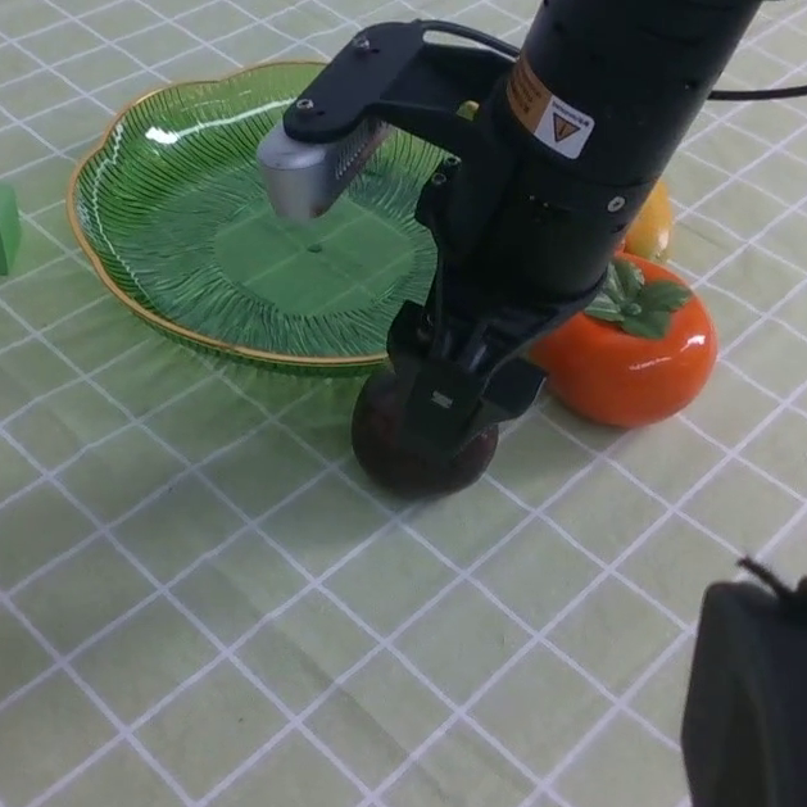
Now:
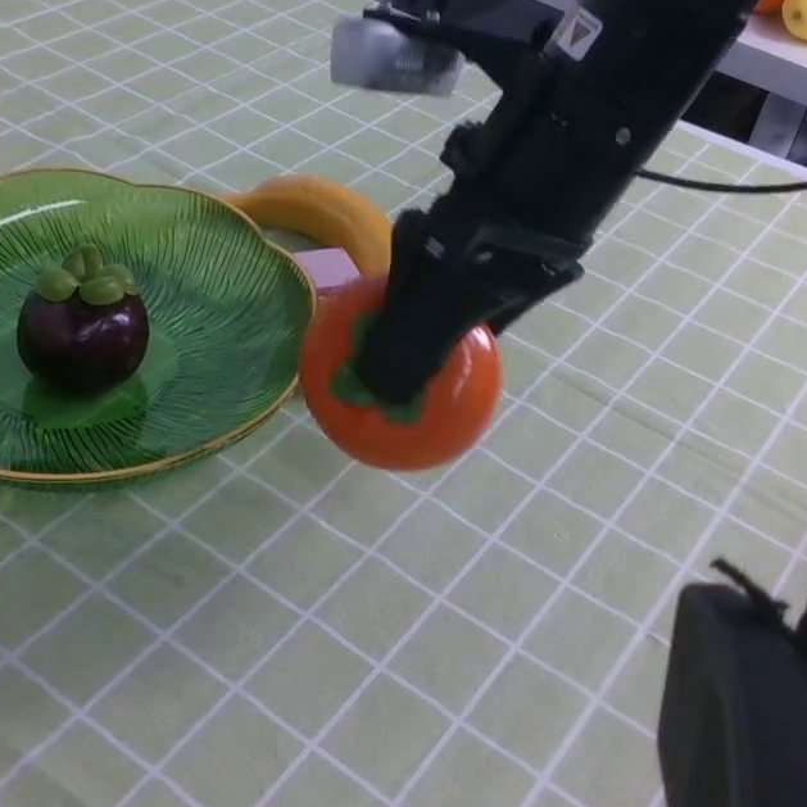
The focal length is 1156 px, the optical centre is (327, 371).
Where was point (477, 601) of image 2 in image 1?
[714, 514]
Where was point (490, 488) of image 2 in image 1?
[732, 402]
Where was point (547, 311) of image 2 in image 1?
[799, 224]
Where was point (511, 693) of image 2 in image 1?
hidden
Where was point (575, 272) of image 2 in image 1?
moved
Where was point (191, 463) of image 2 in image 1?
hidden
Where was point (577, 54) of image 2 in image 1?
moved
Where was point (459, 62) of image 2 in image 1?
moved
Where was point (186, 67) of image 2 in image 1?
out of view
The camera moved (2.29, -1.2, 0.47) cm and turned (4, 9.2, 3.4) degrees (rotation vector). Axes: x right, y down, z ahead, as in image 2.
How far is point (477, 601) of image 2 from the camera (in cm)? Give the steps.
Same point in image 1: (714, 514)
Lens distortion: small
Without the rotation = (714, 514) rotated by (-4, -9.2, -3.4) degrees = (529, 572)
Disparity in x = 529 − 477 = 52 px
Pixels from centre = 529 − 327 = 202 px
Depth = (focal length × move right − pixels from centre × move ahead) ÷ disparity = (1156 × 2.29 − 202 × 0.47) ÷ 52 = (2647.24 − 94.94) ÷ 52 = 2552.3 ÷ 52 = 49.1 cm
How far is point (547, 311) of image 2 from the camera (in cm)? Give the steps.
Same point in image 1: (799, 224)
Lens distortion: small
Without the rotation = (799, 224) rotated by (-4, -9.2, -3.4) degrees = (585, 290)
Disparity in x = 585 − 547 = 38 px
Pixels from centre = 585 − 327 = 258 px
Depth = (focal length × move right − pixels from centre × move ahead) ÷ disparity = (1156 × 2.29 − 258 × 0.47) ÷ 38 = (2647.24 − 121.26) ÷ 38 = 2525.98 ÷ 38 = 66.5 cm
